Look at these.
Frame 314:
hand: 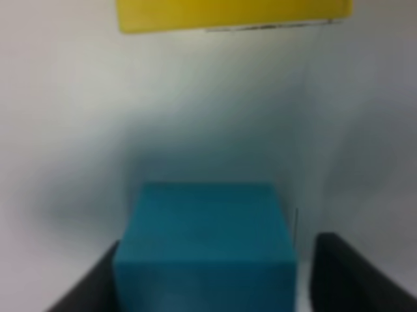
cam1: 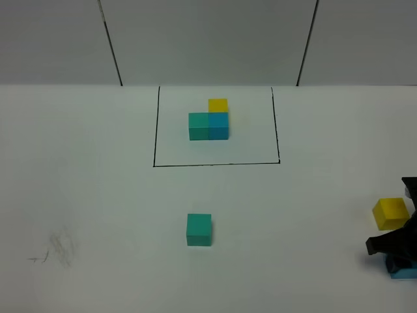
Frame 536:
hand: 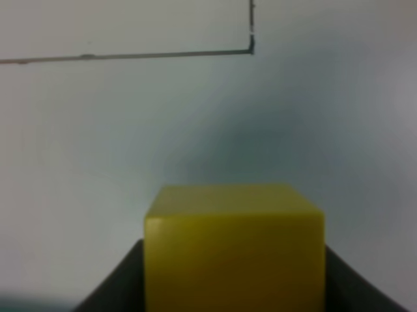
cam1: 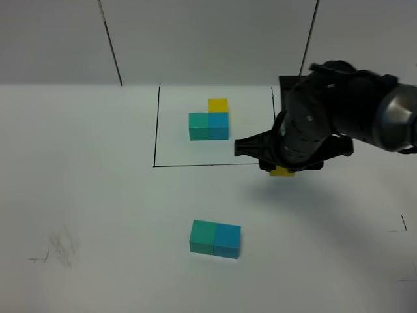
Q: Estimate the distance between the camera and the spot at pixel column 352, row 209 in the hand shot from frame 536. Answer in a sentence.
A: The spot at pixel column 352, row 209 in the hand shot from frame 536 sits 235 mm from the camera.
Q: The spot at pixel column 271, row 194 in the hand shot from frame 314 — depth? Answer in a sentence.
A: Along the camera's viewing axis, the spot at pixel column 271, row 194 in the hand shot from frame 314 is 120 mm out.
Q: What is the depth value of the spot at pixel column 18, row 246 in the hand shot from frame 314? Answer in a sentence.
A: The distance between the lens and the spot at pixel column 18, row 246 in the hand shot from frame 314 is 132 mm.
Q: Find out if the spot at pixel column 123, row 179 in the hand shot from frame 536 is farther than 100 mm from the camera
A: yes
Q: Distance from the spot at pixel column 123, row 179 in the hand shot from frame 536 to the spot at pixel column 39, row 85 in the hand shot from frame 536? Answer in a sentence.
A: The 3D distance between the spot at pixel column 39, row 85 in the hand shot from frame 536 and the spot at pixel column 123, row 179 in the hand shot from frame 536 comes to 77 mm.
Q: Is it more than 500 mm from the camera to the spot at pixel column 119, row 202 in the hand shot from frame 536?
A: no
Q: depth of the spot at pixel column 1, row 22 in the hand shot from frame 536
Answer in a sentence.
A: The camera is separated from the spot at pixel column 1, row 22 in the hand shot from frame 536 by 243 mm.
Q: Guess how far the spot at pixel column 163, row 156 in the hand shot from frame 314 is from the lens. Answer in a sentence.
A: The camera's distance to the spot at pixel column 163, row 156 in the hand shot from frame 314 comes out to 123 mm.
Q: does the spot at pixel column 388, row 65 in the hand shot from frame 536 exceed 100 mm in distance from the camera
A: yes
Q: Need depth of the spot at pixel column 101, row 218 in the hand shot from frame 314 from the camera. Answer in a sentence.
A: Looking through the camera, the spot at pixel column 101, row 218 in the hand shot from frame 314 is about 129 mm away.
